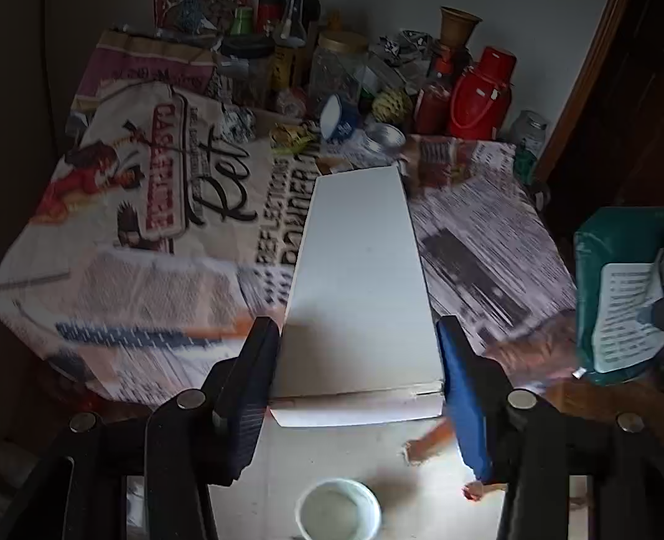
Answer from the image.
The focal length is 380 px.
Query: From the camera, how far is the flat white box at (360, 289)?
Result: ~13.4 cm
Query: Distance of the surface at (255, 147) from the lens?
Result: ~57.0 cm
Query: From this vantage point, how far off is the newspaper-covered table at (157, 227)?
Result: ~43.6 cm
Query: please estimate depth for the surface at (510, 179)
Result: ~62.0 cm
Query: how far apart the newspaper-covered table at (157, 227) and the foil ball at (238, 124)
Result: ~21.2 cm
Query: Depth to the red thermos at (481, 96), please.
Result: ~57.3 cm
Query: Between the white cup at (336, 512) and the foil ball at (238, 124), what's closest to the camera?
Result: the foil ball
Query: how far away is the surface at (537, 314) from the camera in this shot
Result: ~42.1 cm
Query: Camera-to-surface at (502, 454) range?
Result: ~6.6 cm
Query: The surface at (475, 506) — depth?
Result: ~88.6 cm
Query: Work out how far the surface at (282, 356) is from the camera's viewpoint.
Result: ~11.6 cm
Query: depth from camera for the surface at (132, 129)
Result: ~50.2 cm
